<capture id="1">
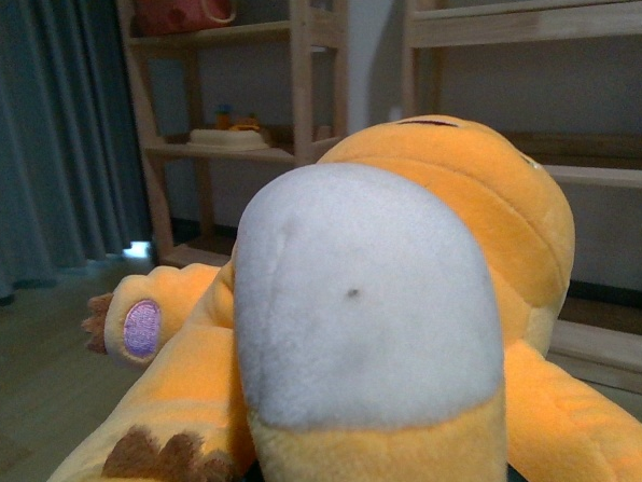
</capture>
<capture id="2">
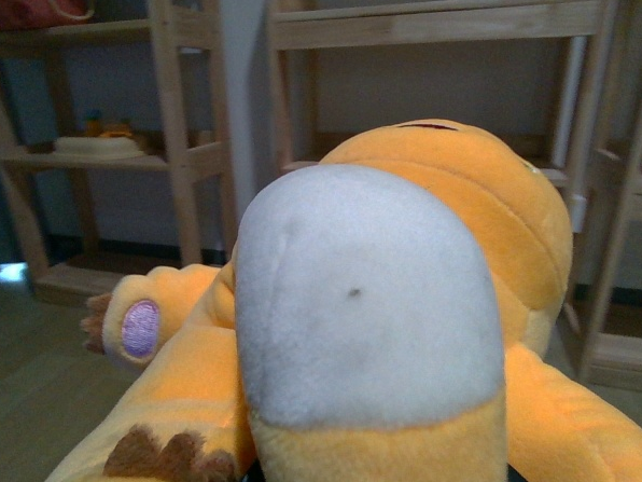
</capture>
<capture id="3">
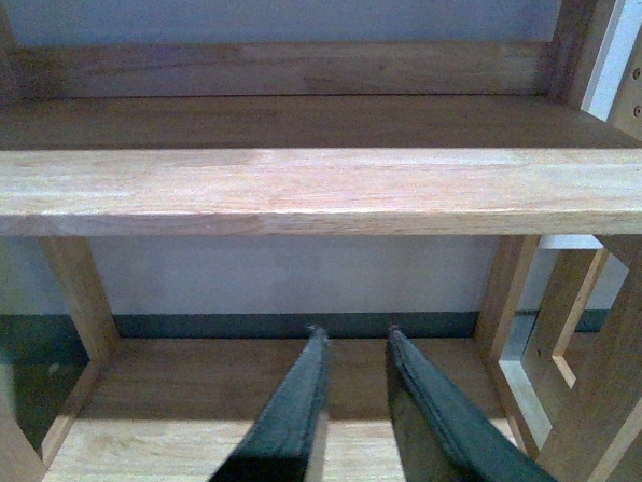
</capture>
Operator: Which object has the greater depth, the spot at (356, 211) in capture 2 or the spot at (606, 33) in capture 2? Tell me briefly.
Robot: The spot at (606, 33) in capture 2, by depth.
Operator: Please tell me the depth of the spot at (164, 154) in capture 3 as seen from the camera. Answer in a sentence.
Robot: The spot at (164, 154) in capture 3 sits about 359 mm away.
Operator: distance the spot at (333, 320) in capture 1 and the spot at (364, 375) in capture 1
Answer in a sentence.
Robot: The distance is about 9 mm.
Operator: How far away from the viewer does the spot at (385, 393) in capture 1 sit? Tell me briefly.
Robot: About 63 mm.
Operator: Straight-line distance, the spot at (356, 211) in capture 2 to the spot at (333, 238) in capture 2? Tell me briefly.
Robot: Looks like 7 mm.
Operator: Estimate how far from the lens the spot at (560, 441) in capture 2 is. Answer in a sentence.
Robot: That's 105 mm.
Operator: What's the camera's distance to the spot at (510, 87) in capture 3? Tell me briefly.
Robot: Roughly 524 mm.
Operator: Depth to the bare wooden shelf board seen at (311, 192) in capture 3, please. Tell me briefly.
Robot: 295 mm or so.
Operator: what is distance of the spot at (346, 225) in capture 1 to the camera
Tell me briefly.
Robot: Approximately 72 mm.
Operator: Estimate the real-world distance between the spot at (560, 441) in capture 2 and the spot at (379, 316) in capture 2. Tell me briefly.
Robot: Just about 74 mm.
